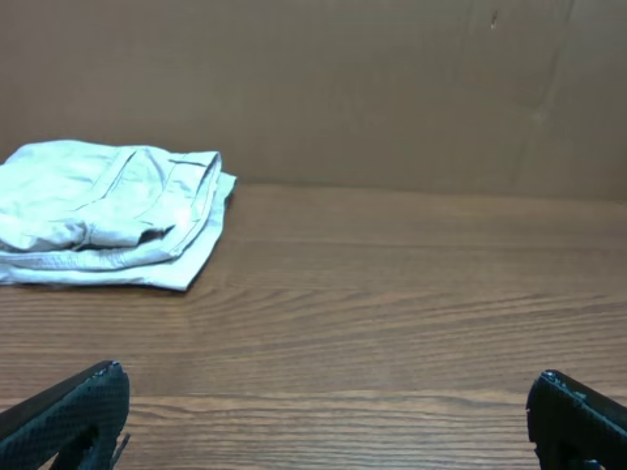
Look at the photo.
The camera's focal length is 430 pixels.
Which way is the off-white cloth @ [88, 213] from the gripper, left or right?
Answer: Left
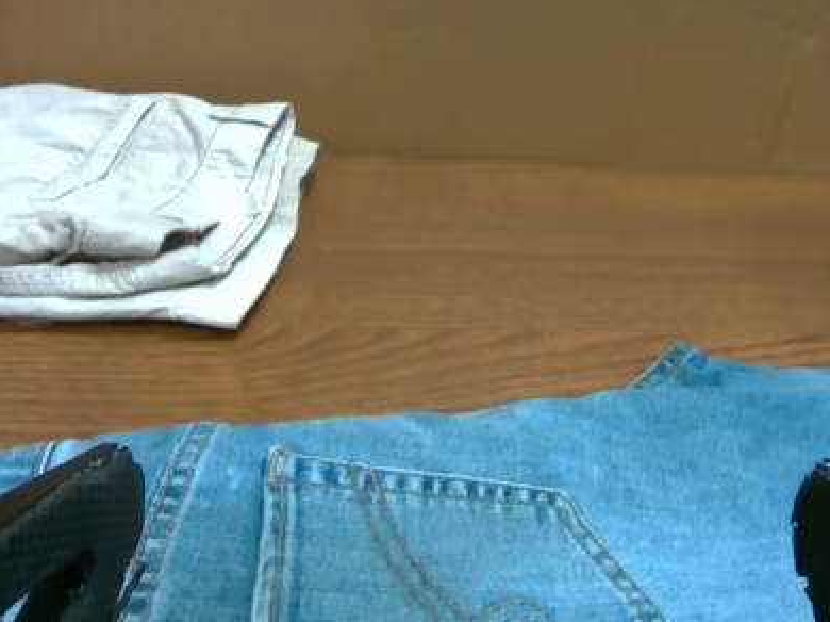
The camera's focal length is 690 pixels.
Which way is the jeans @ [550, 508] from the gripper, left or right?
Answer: Right
